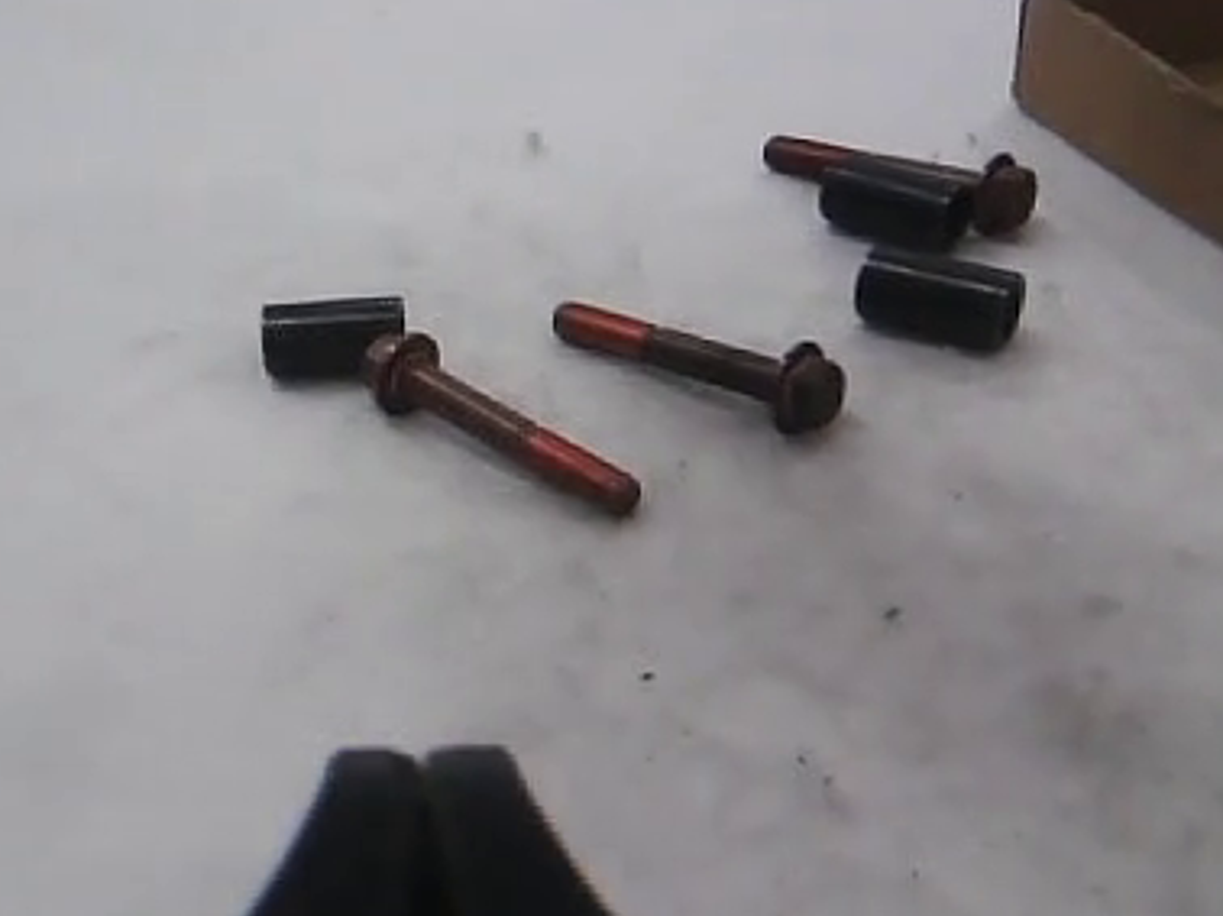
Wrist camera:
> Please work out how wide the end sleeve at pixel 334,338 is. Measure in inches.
around 0.8 inches
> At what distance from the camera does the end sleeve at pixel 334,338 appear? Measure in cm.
around 37.9 centimeters
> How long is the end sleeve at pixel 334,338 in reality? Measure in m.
around 0.034 meters
